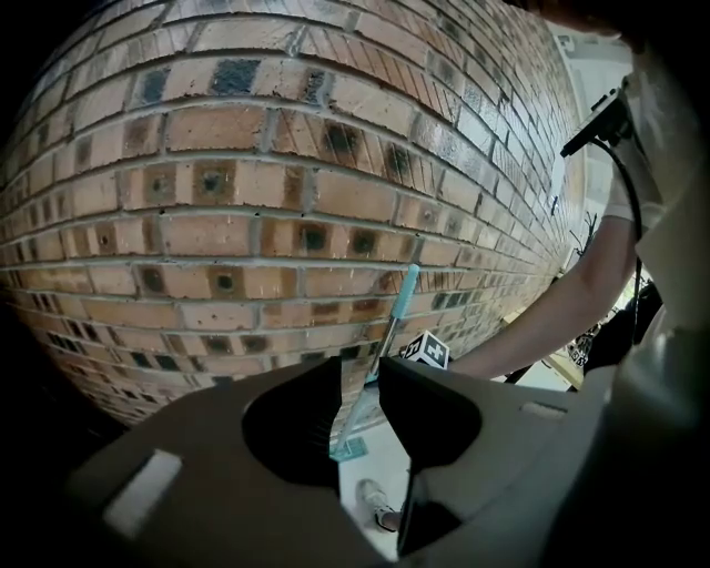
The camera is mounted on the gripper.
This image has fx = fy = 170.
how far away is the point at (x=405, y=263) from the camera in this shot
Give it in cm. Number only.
28.5

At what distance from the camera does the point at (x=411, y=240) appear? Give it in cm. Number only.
26.4

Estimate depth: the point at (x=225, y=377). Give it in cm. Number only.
25.8

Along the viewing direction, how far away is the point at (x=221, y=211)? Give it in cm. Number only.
14.7

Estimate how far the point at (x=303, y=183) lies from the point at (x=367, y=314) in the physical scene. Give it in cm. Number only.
24.0

